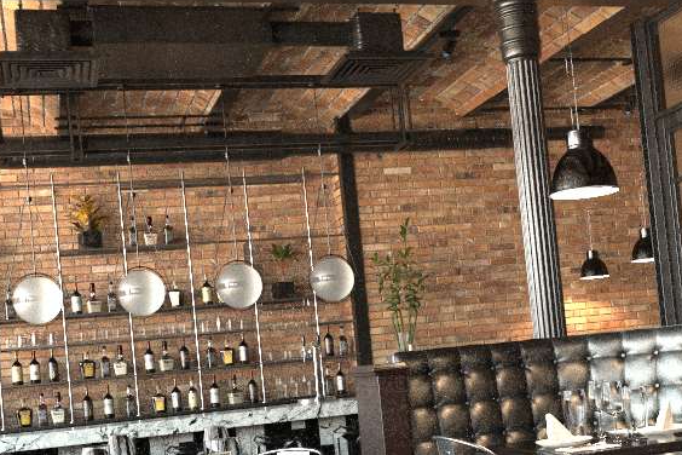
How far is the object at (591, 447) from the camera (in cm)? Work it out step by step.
Edge pixels: (556, 452), (619, 443)
Actual span ≈ 24.5 cm
Span in pixels = √((619 - 556)² + (452 - 443)²) = 64 px
Focal length ≈ 1070 px
Depth = focal length · actual span / span in pixels = 1070 · 24.5 / 64 = 409.6 cm
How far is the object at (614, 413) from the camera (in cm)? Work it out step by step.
Edge pixels: (612, 381), (616, 442)
Actual span ≈ 23.9 cm
Span in pixels = √((616 - 612)² + (442 - 381)²) = 61 px
Depth = focal length · actual span / span in pixels = 1070 · 23.9 / 61 = 419.2 cm
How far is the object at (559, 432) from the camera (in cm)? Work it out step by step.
Edge pixels: (545, 423), (591, 439)
Actual span ≈ 19.4 cm
Span in pixels = √((591 - 545)² + (439 - 423)²) = 49 px
Depth = focal length · actual span / span in pixels = 1070 · 19.4 / 49 = 423.6 cm
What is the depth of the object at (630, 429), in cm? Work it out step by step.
Edge pixels: (605, 431), (655, 429)
Actual span ≈ 21.8 cm
Span in pixels = √((655 - 605)² + (431 - 429)²) = 50 px
Depth = focal length · actual span / span in pixels = 1070 · 21.8 / 50 = 466.5 cm
